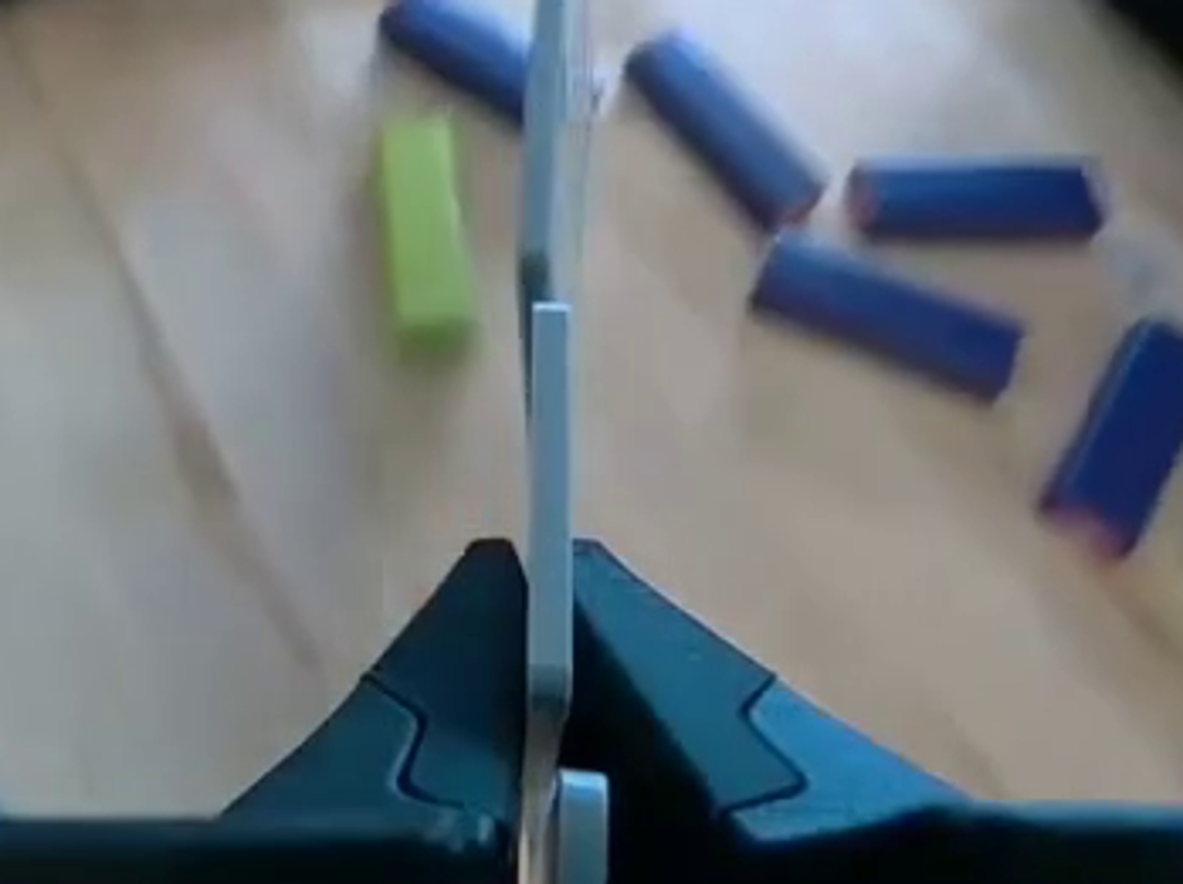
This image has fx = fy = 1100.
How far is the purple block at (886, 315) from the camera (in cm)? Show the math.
Actual size ≈ 7.6 cm
Edge pixels: (762, 267), (1015, 365)
Size in pixels = sqrt((1015 - 762)^2 + (365 - 267)^2) = 271 px
Depth = focal length * actual size / size in pixels = 1100 * 7.6 / 271 = 30.8 cm
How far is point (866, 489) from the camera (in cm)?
30.4
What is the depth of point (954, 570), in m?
0.29
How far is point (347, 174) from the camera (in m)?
0.35
